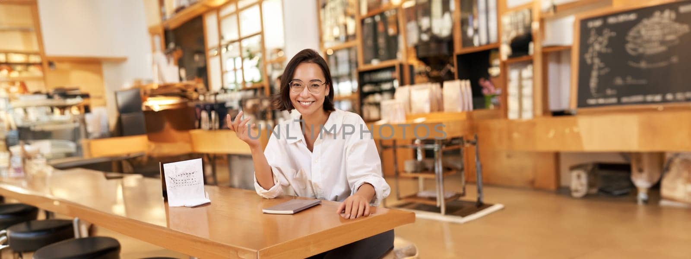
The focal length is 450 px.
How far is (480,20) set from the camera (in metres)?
4.85

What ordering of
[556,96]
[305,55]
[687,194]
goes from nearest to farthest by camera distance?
[305,55]
[687,194]
[556,96]

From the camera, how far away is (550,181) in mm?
4516

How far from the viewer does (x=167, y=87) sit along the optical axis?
147 inches

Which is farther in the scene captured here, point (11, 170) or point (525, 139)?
point (525, 139)

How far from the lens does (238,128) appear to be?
1392mm

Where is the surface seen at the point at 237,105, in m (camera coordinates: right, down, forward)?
(-0.92, -0.21, 3.85)

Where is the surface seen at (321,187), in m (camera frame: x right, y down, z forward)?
(-0.09, 0.21, 1.60)

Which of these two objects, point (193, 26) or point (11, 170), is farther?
point (193, 26)

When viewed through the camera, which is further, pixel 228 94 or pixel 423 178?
pixel 423 178

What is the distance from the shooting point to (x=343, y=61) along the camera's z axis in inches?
248

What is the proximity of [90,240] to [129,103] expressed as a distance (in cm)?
230

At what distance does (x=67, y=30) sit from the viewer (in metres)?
3.77

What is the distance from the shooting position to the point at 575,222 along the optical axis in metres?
3.28

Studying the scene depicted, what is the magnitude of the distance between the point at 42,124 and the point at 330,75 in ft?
12.5

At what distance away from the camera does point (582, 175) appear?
408 cm

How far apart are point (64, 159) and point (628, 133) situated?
476 cm

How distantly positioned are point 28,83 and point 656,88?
5345 mm

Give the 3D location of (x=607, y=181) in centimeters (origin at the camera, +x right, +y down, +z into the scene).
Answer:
(248, 49, 425)

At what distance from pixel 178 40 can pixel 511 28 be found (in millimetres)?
3170

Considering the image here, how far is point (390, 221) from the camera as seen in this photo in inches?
47.0

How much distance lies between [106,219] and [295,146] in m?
0.66

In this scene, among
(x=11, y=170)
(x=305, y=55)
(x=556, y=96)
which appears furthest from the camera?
(x=556, y=96)
